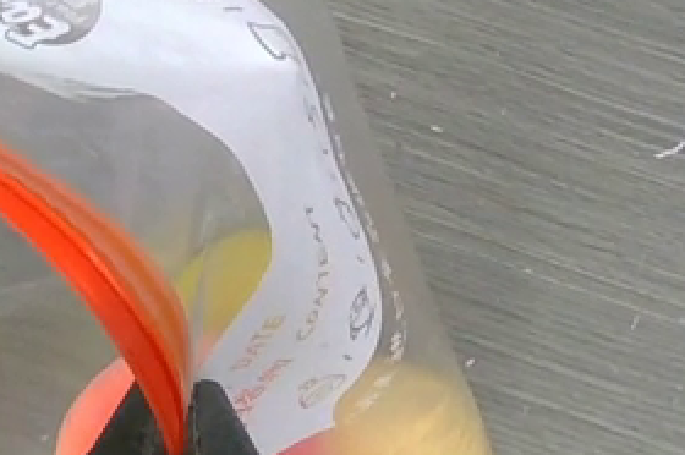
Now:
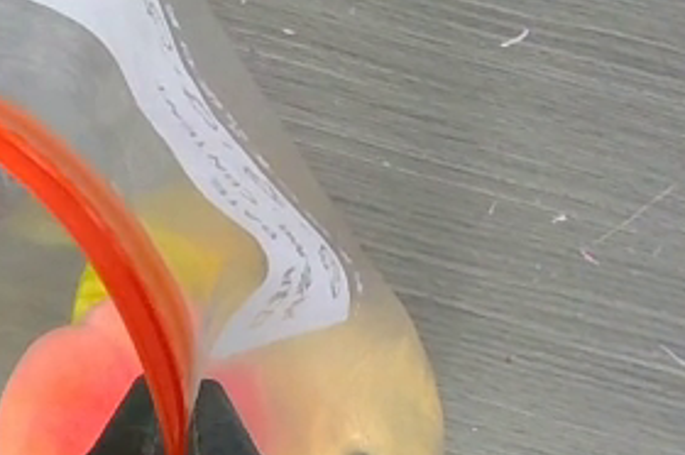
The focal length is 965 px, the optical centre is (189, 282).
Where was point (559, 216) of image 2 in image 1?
out of view
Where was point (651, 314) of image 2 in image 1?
out of view
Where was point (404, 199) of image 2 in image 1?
[544, 307]
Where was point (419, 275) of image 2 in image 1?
[554, 386]
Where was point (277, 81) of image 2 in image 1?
[422, 179]
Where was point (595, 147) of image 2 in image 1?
out of view
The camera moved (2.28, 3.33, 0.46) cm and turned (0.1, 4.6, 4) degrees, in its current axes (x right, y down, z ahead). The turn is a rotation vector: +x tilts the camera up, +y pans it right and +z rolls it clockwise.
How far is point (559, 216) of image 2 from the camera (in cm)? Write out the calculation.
In image 1: out of view, so can't triangulate
Depth by eye ≈ 36.5 cm
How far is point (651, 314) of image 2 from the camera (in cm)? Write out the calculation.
In image 1: out of view, so can't triangulate
Depth by eye ≈ 36.0 cm
